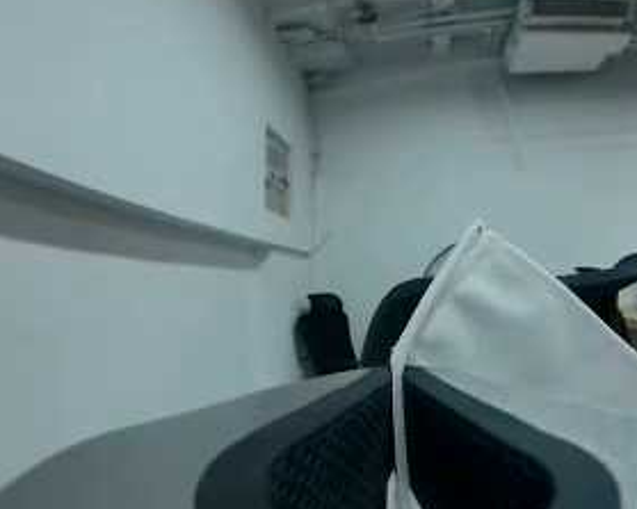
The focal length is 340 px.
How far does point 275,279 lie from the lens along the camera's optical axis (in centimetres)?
233.4

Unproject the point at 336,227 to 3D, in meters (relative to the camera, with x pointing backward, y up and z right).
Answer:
(-2.835, 0.221, 0.144)

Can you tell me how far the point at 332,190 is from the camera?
2875 mm

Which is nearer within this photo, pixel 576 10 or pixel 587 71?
pixel 576 10

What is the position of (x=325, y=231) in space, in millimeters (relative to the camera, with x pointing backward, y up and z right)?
(-2859, 184, 52)

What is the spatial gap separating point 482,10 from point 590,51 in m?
0.96

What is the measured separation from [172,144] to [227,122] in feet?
1.49

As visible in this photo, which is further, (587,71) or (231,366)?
(587,71)

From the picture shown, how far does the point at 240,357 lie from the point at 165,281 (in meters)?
0.69

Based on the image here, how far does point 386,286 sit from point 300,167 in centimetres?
114.8

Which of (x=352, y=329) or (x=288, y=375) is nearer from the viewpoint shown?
(x=288, y=375)

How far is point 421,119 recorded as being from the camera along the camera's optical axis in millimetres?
2692

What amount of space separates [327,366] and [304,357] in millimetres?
271

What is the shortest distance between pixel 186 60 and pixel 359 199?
5.808 feet

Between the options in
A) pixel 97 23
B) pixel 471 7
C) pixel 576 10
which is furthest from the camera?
pixel 471 7

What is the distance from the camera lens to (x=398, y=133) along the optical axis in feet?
9.01

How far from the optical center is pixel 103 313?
1.12 m

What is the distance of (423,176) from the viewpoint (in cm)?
266.0

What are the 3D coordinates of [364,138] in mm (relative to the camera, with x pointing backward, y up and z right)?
(-2834, 997, 371)

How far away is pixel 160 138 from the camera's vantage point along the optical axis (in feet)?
4.04

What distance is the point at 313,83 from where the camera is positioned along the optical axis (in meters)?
2.91

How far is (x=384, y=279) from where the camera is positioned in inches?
105.90

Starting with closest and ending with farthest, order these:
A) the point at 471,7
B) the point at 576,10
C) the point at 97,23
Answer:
the point at 97,23, the point at 576,10, the point at 471,7
